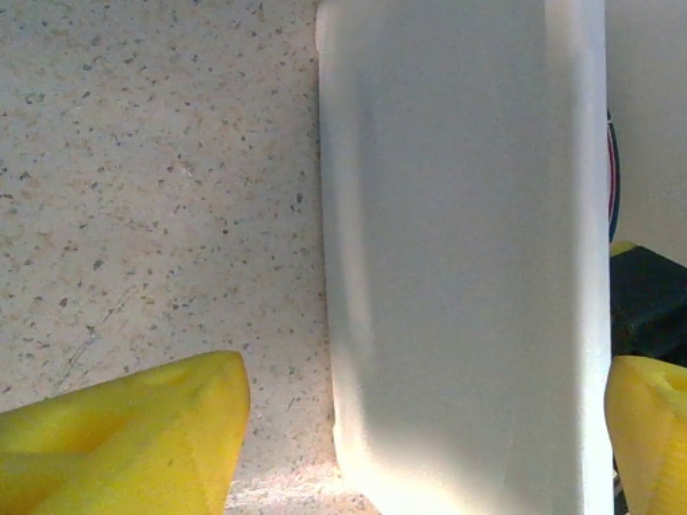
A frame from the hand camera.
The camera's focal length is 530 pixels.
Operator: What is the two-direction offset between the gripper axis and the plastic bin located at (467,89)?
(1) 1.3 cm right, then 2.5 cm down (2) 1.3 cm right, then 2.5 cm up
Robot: 2
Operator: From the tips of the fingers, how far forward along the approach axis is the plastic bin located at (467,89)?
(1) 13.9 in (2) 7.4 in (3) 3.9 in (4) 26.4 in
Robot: 3
